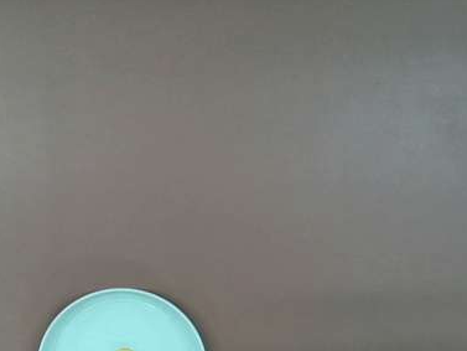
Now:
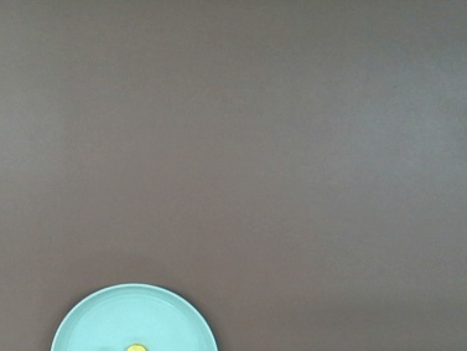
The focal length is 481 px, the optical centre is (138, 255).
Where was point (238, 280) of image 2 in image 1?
[225, 282]
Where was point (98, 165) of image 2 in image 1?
[80, 169]
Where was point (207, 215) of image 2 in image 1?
[192, 217]
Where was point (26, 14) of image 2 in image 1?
[4, 18]
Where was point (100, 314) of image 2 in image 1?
[87, 319]
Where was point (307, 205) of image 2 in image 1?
[293, 204]
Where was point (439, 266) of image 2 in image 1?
[427, 263]
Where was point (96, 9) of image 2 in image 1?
[74, 12]
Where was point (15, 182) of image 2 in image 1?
out of view
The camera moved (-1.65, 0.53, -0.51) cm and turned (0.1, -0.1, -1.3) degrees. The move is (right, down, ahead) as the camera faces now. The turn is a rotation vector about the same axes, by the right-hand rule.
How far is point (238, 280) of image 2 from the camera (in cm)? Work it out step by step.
In image 1: (225, 282)
Lens distortion: small
Corrected for the turn = (225, 282) rotated by (-0.1, 0.1, 1.3) degrees = (225, 285)
Shift in x = 225 - 238 = -13 px
Pixels from centre = 225 - 138 = 87 px
Depth = (focal length * move right - pixels from centre * move ahead) / shift = (481 * (-1.65) - 87 * (-0.51)) / (-13) = (-793.65 - (-44.37)) / (-13) = -749.28 / (-13) = 57.6 cm
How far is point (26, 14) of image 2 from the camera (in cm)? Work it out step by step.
In image 1: (4, 18)
Lens distortion: small
Corrected for the turn = (4, 18) rotated by (-0.1, 0.1, 1.3) degrees = (10, 16)
Shift in x = 10 - 26 = -16 px
Pixels from centre = 10 - 138 = -128 px
Depth = (focal length * move right - pixels from centre * move ahead) / shift = (481 * (-1.65) - (-128) * (-0.51)) / (-16) = (-793.65 - 65.28) / (-16) = -858.93 / (-16) = 53.7 cm
